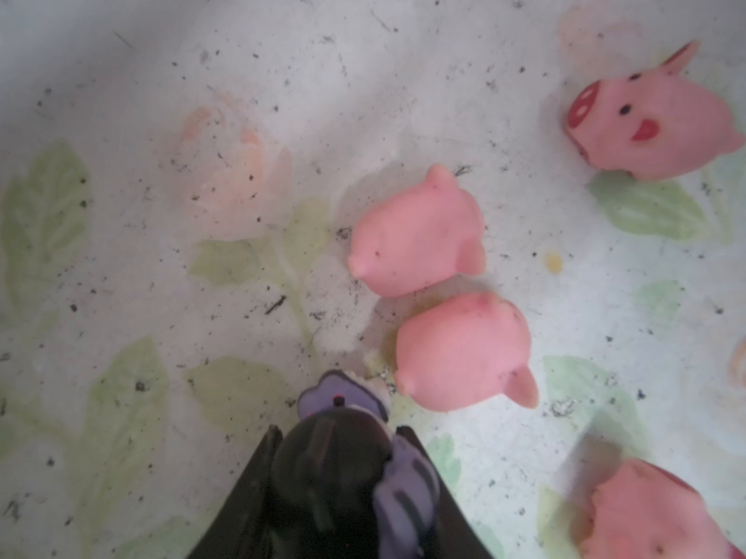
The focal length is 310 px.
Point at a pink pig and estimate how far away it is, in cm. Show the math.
Pixel: (651, 125)
Opposite edges: (631, 75), (673, 176)
Size in the image = √((673 - 631)² + (176 - 75)²) = 109 px
True size ≈ 3.8 cm
Depth = focal length · true size / size in the image = 310 · 3.8 / 109 = 10.8 cm
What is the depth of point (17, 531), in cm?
10.2
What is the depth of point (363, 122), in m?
0.119
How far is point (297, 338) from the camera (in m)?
0.112
